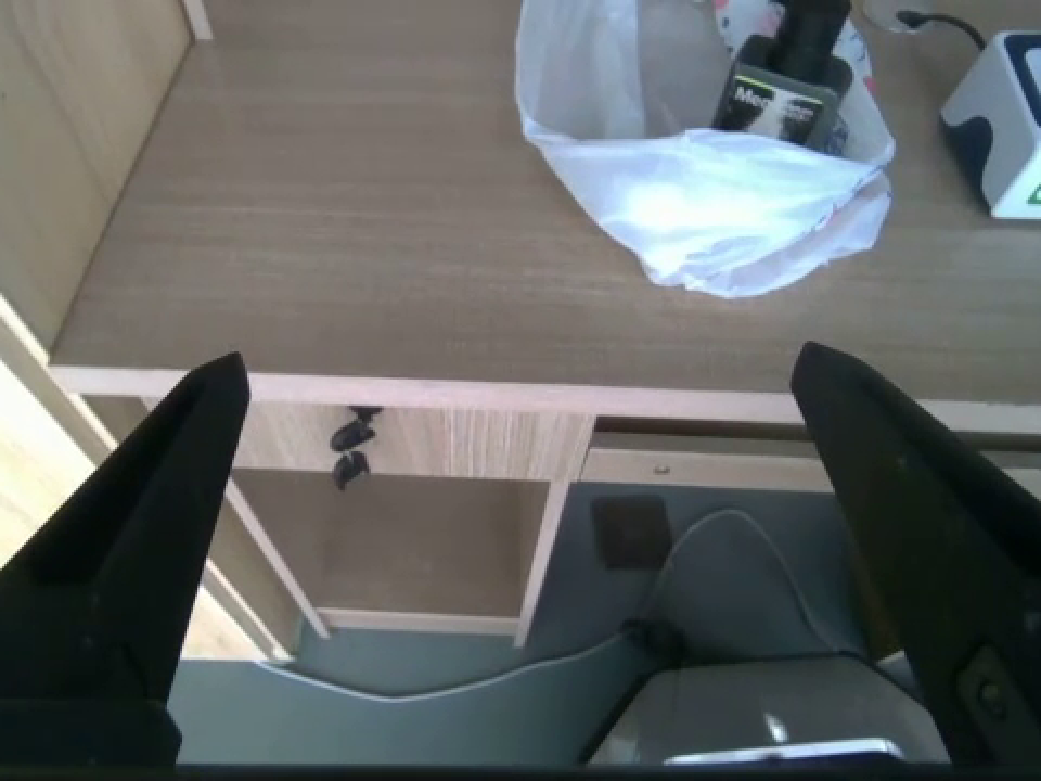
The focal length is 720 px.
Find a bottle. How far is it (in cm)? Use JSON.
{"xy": [786, 83], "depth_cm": 38.5}
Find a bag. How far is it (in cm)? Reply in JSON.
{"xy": [734, 207], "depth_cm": 38.6}
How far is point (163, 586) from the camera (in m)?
0.095
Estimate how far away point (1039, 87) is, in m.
0.445
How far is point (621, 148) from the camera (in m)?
0.394
